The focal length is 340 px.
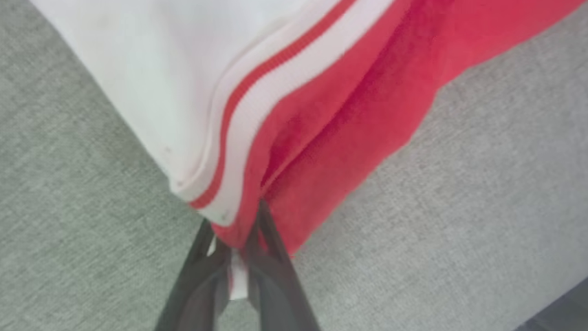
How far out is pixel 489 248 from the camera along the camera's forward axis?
0.467 feet

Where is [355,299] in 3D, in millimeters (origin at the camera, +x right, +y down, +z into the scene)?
(24, 53, 132)

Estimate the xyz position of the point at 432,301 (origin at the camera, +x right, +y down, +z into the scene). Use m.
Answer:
(0.058, 0.057, 0.144)

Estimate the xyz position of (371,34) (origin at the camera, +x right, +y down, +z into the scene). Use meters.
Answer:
(0.022, -0.037, 0.099)

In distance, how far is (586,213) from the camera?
0.499 feet

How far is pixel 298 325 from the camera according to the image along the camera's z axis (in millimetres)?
61

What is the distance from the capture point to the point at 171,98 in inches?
3.68

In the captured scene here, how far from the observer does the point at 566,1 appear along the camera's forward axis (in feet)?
0.376

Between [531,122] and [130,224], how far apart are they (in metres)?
0.142

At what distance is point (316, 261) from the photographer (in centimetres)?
12.2

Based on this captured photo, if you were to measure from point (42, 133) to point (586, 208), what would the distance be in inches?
8.19

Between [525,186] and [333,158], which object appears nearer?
[333,158]

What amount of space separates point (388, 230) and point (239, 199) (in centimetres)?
6.1

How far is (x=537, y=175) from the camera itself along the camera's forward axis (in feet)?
0.447

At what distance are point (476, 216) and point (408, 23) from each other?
77 mm

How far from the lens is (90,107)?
0.301 ft

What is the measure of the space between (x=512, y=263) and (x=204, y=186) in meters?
0.136

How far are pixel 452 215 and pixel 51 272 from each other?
142mm

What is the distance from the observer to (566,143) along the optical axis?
135 mm

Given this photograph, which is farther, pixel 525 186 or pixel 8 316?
pixel 525 186
